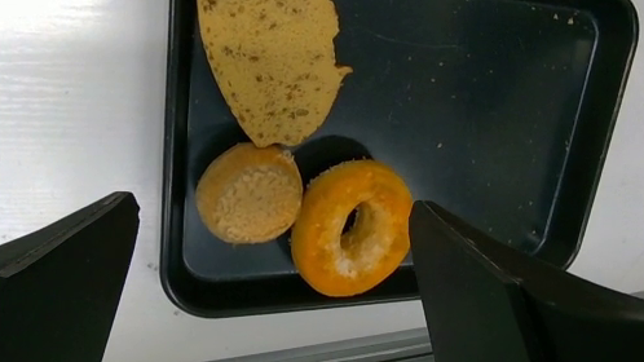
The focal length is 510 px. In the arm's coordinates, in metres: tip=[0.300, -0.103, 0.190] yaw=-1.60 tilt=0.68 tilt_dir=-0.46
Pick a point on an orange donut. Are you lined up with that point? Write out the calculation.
Orange donut: pixel (340, 264)
Where the gripper would land if it went straight down: (191, 102)
Gap right in the picture ≈ 0.090 m
Gap up in the picture ≈ -0.109 m
Picture right, in the arm's axes = (cos(yaw), sin(yaw)) = (cos(-1.60), sin(-1.60)) = (-0.029, -1.000)
Picture up, in the arm's axes = (-sin(yaw), cos(yaw)) = (1.000, -0.029)
Move = gap right × picture right + gap up × picture up = 0.090 × (-0.029, -1.000) + (-0.109) × (1.000, -0.029) = (-0.112, -0.087) m
Target = tip + move = (0.300, -0.103) + (-0.112, -0.087) = (0.188, -0.190) m
Distance to move = √((-0.112)² + (-0.087)²) = 0.142 m
Lined up (within 0.02 m)? 0.142 ≥ 0.02, so no
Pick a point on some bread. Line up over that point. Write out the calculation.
Bread: pixel (269, 27)
Where the gripper would land if it went straight down: (191, 102)
Gap right in the picture ≈ 0.044 m
Gap up in the picture ≈ 0.045 m
Picture right, in the arm's axes = (cos(yaw), sin(yaw)) = (cos(-1.60), sin(-1.60)) = (-0.029, -1.000)
Picture up, in the arm's axes = (-sin(yaw), cos(yaw)) = (1.000, -0.029)
Move = gap right × picture right + gap up × picture up = 0.044 × (-0.029, -1.000) + 0.045 × (1.000, -0.029) = (0.044, -0.045) m
Target = tip + move = (0.300, -0.103) + (0.044, -0.045) = (0.344, -0.148) m
Distance to move = √(0.044² + (-0.045)²) = 0.063 m
Lined up before the move (within 0.02 m)? 0.063 ≥ 0.02, so no
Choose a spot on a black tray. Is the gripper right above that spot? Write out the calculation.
Black tray: pixel (485, 87)
Where the gripper would land if it went straight down: (191, 102)
Gap right in the picture ≈ 0.216 m
Gap up in the picture ≈ 0.000 m
Picture right, in the arm's axes = (cos(yaw), sin(yaw)) = (cos(-1.60), sin(-1.60)) = (-0.029, -1.000)
Picture up, in the arm's axes = (-sin(yaw), cos(yaw)) = (1.000, -0.029)
Move = gap right × picture right + gap up × picture up = 0.216 × (-0.029, -1.000) + 0.000 × (1.000, -0.029) = (-0.006, -0.216) m
Target = tip + move = (0.300, -0.103) + (-0.006, -0.216) = (0.294, -0.319) m
Distance to move = √((-0.006)² + (-0.216)²) = 0.216 m
Lined up (within 0.02 m)? 0.216 ≥ 0.02, so no
